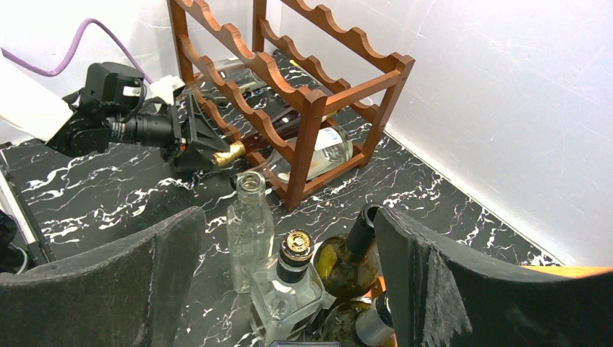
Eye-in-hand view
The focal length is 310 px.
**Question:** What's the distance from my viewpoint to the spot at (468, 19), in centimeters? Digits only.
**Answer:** 58.5

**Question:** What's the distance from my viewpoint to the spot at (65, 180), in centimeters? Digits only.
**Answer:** 57.7

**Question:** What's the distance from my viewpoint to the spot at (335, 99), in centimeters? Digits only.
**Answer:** 44.4

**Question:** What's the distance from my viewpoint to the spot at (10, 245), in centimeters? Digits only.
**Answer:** 43.3

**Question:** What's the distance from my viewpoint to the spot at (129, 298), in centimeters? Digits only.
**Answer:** 8.3

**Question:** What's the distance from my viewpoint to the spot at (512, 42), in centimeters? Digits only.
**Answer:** 55.1

